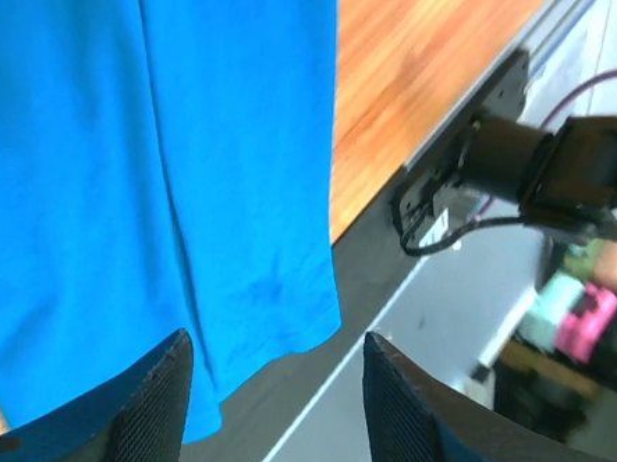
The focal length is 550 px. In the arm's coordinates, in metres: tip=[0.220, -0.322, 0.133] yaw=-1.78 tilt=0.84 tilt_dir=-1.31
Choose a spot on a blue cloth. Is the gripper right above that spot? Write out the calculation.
Blue cloth: at (89, 121)
Spot straight below the gripper: (77, 221)
Error right in the picture: about 0.011 m
Error up in the picture: about 0.038 m
Picture right, in the arm's axes = (cos(yaw), sin(yaw)) = (cos(-1.78), sin(-1.78)) = (-0.208, -0.978)
Picture up, in the arm's axes = (-sin(yaw), cos(yaw)) = (0.978, -0.208)
Move = error right * picture right + error up * picture up = 0.011 * (-0.208, -0.978) + 0.038 * (0.978, -0.208) = (0.035, -0.019) m
Target = tip + move = (0.220, -0.322) + (0.035, -0.019) = (0.255, -0.341) m
Length of the move = sqrt(0.035^2 + (-0.019)^2) = 0.040 m
Lined up (within 0.02 m)? 0.040 >= 0.02, so no
